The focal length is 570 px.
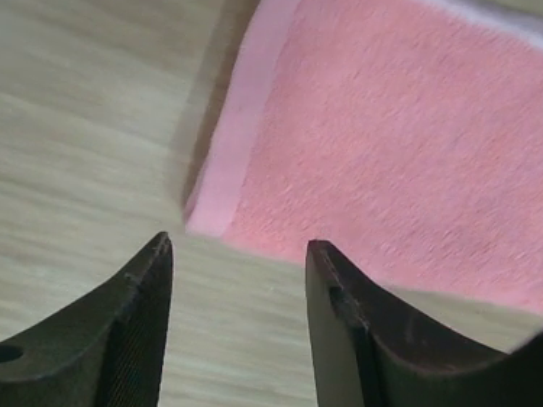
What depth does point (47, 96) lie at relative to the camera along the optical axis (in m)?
0.19

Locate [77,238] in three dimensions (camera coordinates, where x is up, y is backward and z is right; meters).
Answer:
(-0.014, -0.225, -0.077)

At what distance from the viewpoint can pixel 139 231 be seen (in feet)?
0.75

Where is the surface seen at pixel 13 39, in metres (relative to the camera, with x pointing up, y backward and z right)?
(0.053, -0.180, -0.084)

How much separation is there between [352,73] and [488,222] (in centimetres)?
10.0

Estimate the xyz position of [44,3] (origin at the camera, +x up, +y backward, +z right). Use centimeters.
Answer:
(6.4, -17.6, -7.2)

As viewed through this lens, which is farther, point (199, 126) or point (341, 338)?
point (199, 126)

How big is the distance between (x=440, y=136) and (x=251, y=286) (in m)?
0.10

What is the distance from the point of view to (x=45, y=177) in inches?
8.20

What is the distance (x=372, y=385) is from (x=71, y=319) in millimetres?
47

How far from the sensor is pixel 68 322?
0.09 meters

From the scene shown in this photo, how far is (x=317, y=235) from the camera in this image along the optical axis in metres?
0.24

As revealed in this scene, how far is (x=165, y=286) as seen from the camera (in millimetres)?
129

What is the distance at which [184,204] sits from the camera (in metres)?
0.23

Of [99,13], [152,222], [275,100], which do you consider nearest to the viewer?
[99,13]

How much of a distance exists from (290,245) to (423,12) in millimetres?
107

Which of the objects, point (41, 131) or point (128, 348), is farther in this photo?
point (41, 131)

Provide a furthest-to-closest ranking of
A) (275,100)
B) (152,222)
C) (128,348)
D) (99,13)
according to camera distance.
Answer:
(152,222)
(275,100)
(99,13)
(128,348)

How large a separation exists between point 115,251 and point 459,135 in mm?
147

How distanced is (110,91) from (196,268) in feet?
0.28

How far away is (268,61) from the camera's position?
7.81 inches

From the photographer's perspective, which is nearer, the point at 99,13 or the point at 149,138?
the point at 99,13

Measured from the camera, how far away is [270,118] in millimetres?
210
